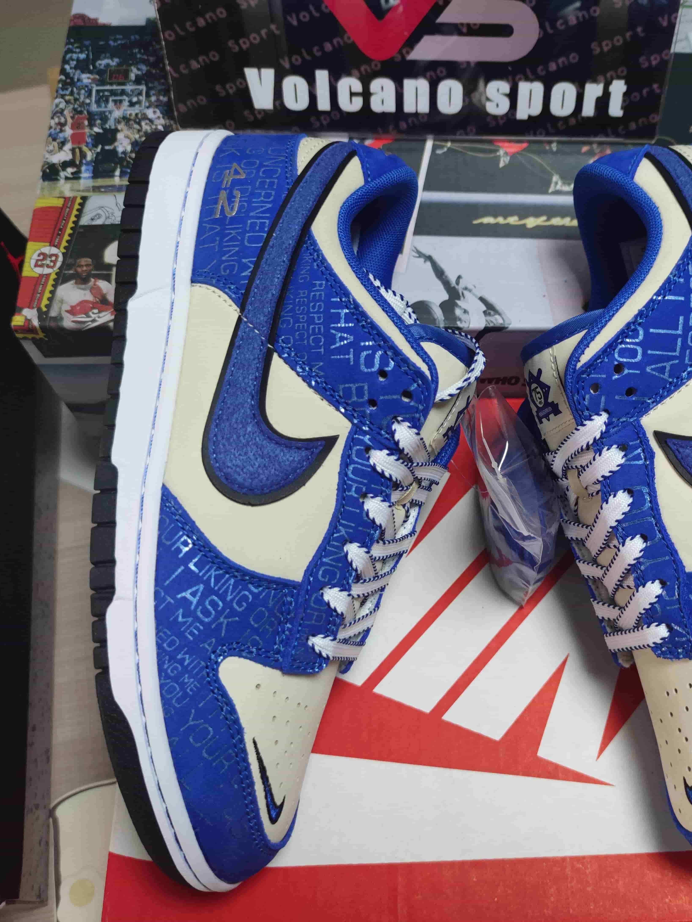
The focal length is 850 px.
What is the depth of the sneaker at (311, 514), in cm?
32.3
